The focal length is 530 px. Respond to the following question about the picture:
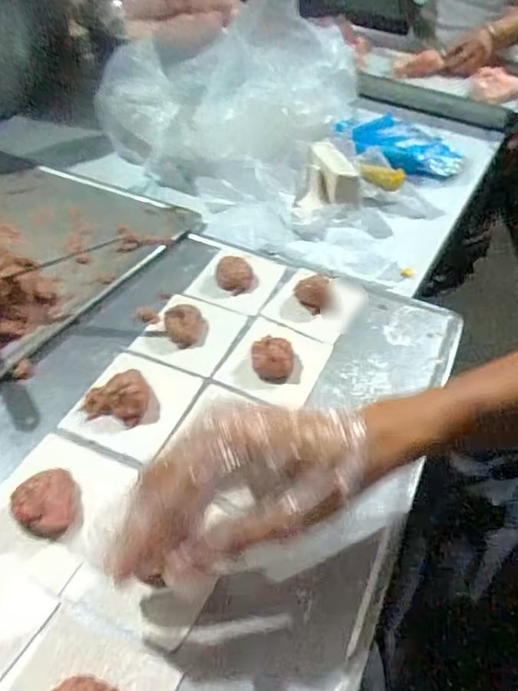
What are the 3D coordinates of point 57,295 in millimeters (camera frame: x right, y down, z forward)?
(-178, -44, 469)

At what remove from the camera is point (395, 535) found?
322 mm

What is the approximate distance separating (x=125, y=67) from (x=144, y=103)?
4.4 cm

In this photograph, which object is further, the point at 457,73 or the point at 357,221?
the point at 457,73

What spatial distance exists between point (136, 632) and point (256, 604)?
6.5 centimetres

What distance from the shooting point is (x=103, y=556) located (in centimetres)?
24.1

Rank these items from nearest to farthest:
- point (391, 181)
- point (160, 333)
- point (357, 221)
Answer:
point (160, 333), point (357, 221), point (391, 181)

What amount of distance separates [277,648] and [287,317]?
0.905ft

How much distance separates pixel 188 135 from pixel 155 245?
201mm

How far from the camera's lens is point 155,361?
16.85 inches

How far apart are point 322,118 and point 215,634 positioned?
564 mm

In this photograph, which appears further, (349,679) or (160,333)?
(160,333)

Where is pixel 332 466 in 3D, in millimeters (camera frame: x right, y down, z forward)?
(33, 55, 240)

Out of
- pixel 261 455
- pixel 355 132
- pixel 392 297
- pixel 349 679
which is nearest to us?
pixel 261 455

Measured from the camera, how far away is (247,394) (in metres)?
0.410

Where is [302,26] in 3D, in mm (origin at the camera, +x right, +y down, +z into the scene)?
(52, -383, 638)

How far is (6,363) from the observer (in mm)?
402

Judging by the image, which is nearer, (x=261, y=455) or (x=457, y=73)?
(x=261, y=455)

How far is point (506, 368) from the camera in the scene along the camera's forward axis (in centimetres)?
30.5

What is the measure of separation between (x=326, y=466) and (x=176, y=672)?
13.2 centimetres

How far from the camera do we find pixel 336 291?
0.502 metres

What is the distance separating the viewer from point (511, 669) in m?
0.326

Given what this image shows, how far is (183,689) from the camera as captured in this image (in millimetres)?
259
